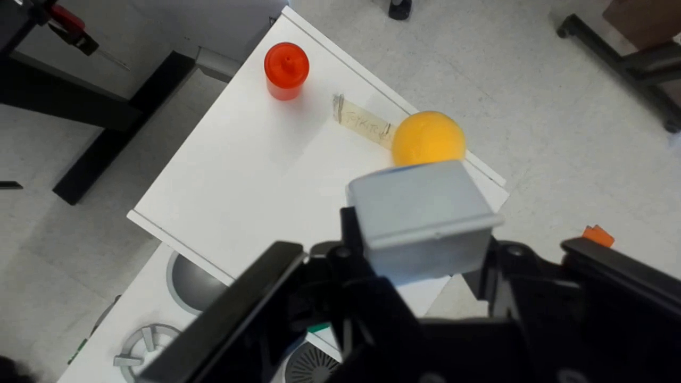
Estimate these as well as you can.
the yellow ball @ <428, 135> depth estimate (cm) ... 34.3
the paper bottle @ <420, 212> depth estimate (cm) ... 13.8
the cabinet @ <228, 185> depth estimate (cm) ... 38.3
the surface at <612, 148> depth estimate (cm) ... 129.7
the white counter @ <144, 302> depth estimate (cm) ... 74.6
the surface at <91, 223> depth estimate (cm) ... 113.8
the surface at <576, 226> camera distance (cm) ... 128.9
range the floor @ <531, 69> to the cabinet @ <228, 185> (cm) ... 121.9
